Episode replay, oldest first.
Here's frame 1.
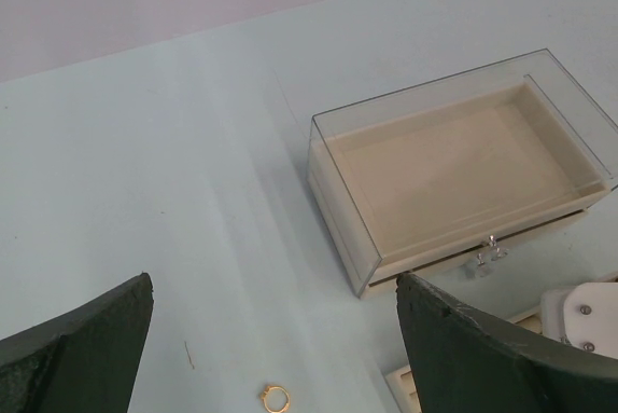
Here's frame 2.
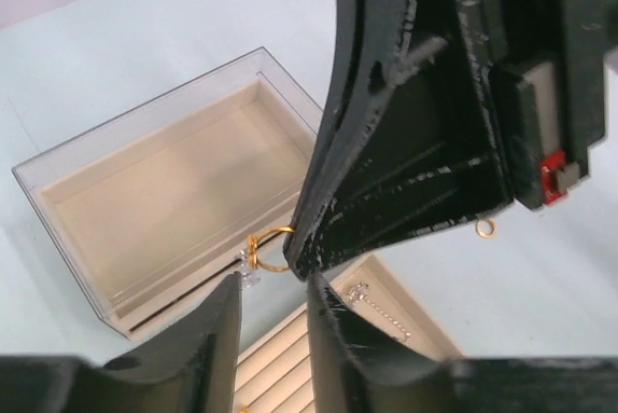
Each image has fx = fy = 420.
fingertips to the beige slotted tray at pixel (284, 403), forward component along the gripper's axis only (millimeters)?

approximately 32 mm

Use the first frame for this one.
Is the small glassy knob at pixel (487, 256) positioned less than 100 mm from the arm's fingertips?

no

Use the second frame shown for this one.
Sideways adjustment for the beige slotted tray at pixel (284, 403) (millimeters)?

right 8 mm

